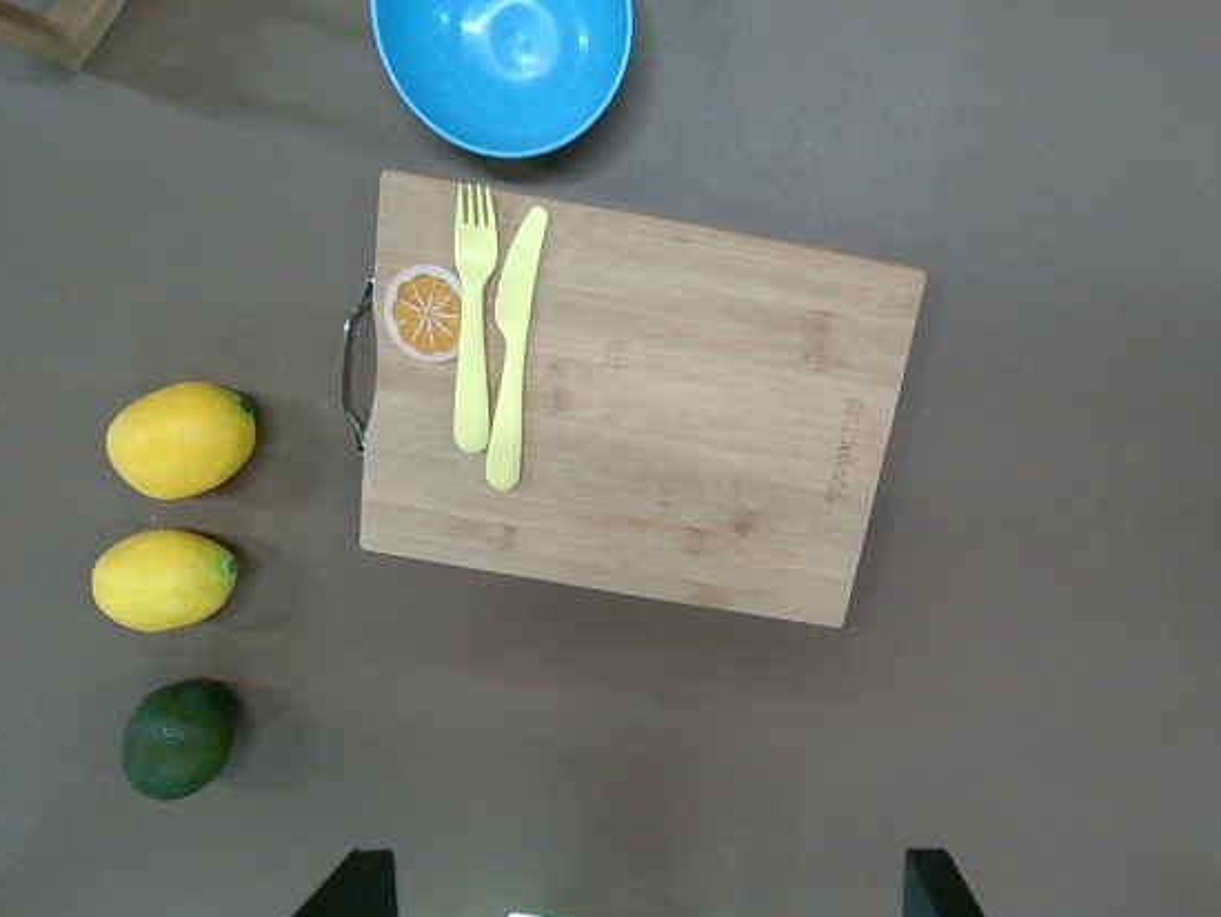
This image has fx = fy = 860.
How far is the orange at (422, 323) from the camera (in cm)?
50.7
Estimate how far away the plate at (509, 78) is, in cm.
45.0
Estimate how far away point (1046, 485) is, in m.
0.57
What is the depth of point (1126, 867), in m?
0.66
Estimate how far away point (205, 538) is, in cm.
54.8
